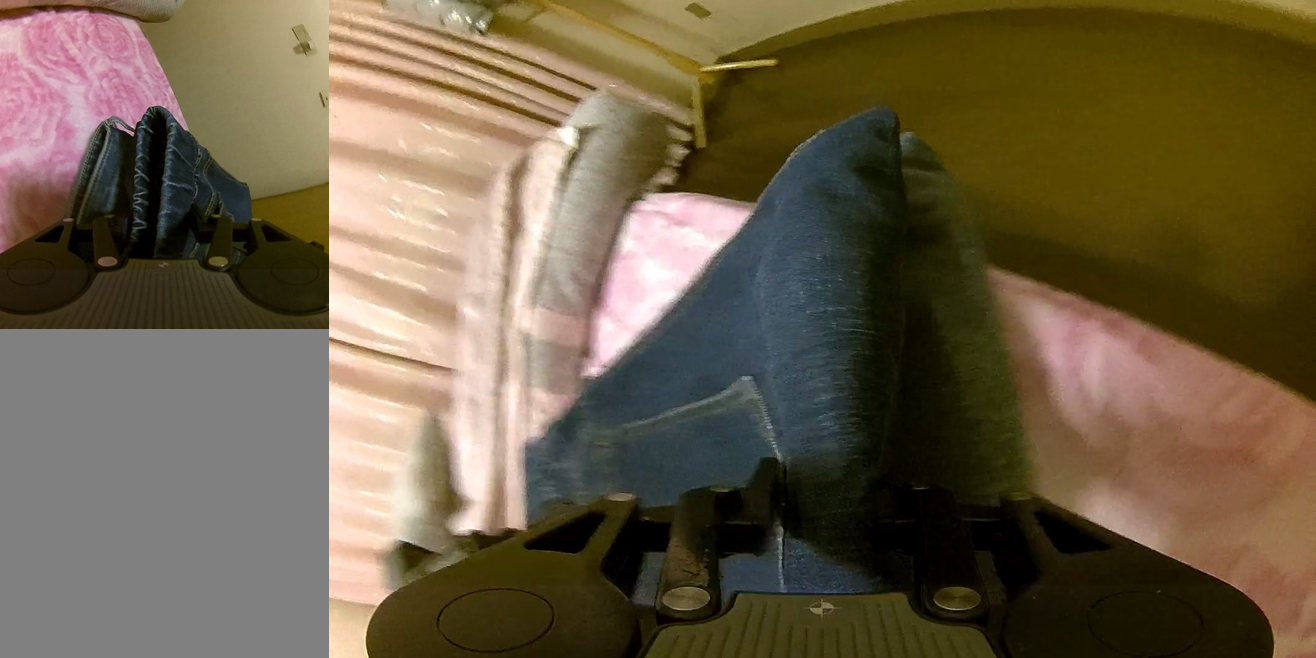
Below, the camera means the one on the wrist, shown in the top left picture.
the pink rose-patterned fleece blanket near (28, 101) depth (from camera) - 156 mm.
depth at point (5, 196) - 126 mm.
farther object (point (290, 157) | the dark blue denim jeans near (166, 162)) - Point (290, 157).
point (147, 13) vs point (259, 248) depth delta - 257 mm.
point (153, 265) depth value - 59 mm.
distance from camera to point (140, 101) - 278 mm.
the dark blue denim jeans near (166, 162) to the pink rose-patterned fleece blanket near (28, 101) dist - 166 mm.
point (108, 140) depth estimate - 157 mm.
